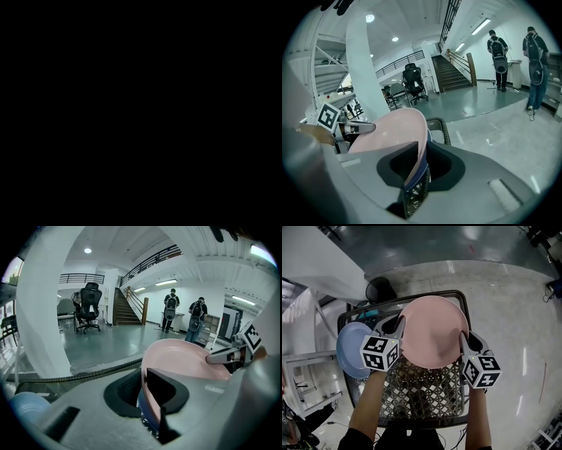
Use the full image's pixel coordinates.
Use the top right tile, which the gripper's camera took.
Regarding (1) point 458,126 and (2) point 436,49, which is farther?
(2) point 436,49

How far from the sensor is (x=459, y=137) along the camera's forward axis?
1.866 feet

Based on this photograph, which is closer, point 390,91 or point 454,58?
point 390,91

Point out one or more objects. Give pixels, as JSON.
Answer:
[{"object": "pink plate", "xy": [391, 131]}]

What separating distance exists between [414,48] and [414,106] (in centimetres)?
608.8

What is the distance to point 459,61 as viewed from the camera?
274.1 centimetres

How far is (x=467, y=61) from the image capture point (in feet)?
6.213

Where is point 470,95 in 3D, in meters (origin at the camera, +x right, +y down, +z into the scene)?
(1.160, -0.318, 1.323)

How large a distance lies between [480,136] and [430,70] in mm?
2757

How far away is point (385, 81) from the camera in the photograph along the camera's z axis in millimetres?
5848

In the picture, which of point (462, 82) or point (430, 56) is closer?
point (430, 56)

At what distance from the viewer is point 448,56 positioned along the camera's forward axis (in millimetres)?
3360

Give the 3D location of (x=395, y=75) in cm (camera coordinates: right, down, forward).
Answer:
(-243.7, -321.3, 558.1)

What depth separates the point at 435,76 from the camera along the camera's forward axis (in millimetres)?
2158

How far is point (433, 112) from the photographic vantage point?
1.193 metres

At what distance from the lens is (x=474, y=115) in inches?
28.38

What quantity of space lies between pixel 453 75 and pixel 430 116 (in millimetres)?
2657

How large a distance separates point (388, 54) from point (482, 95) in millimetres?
7420
